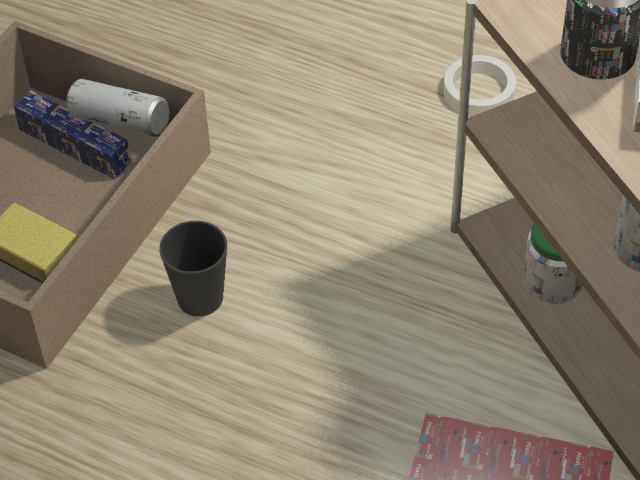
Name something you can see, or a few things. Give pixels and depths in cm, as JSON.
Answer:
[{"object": "box", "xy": [73, 135], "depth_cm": 206.5}, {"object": "can", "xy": [117, 107], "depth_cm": 201.7}]

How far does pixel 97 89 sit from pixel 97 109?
0.03 m

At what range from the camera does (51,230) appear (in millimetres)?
1978

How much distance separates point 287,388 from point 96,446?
0.778 ft

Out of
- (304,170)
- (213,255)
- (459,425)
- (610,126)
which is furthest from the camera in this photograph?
(304,170)

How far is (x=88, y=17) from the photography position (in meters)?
2.29

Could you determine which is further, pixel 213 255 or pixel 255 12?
pixel 255 12

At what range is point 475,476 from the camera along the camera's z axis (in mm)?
1761

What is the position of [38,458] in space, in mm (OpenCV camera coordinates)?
(-330, 256, 1810)

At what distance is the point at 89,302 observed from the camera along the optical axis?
193.2cm

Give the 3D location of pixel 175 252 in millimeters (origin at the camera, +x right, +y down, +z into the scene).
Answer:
(-179, 15, 1915)

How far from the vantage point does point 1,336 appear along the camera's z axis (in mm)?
1884

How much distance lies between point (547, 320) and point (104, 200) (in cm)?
60.7

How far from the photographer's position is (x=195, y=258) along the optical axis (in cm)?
193.9

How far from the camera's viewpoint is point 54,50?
6.880ft

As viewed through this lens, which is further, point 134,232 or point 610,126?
point 134,232

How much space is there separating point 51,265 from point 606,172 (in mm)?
747

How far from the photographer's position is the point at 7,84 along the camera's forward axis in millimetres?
2133
